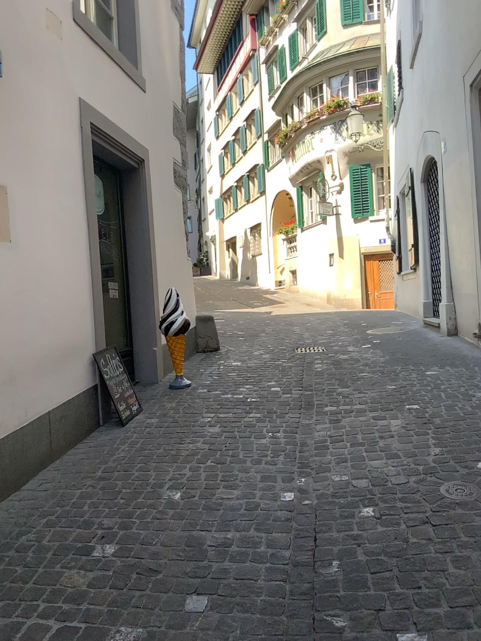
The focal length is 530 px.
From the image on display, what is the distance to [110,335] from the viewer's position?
14.9 feet

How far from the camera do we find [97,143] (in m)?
4.54

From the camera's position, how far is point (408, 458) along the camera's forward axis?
3074mm

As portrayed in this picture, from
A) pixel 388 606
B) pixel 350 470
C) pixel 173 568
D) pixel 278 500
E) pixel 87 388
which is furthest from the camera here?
pixel 87 388

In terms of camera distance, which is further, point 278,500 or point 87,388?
point 87,388

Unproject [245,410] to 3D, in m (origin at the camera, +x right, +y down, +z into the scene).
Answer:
(0.03, 0.73, 4.23)

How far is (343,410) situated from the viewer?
4039 millimetres

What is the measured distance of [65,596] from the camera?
2.10 meters

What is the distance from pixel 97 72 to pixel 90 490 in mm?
3396

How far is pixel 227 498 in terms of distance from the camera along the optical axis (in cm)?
278

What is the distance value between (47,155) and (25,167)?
0.96ft

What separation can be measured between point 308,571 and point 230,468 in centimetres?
105

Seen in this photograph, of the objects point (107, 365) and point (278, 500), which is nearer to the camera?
point (278, 500)

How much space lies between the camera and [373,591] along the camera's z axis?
78.1 inches

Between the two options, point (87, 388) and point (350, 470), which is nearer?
point (350, 470)

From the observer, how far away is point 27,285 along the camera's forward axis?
3.31 meters

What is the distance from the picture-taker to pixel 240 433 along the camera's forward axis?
12.2 feet

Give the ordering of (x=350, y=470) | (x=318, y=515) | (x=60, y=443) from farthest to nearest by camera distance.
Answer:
(x=60, y=443) > (x=350, y=470) > (x=318, y=515)

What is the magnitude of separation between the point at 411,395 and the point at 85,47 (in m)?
3.76

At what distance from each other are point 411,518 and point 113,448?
2.00 metres

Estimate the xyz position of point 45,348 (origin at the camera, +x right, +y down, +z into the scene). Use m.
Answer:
(-1.27, 0.19, 3.46)

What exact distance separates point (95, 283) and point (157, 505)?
203 cm

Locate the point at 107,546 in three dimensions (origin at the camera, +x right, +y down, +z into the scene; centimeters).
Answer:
(-60, 103, 241)
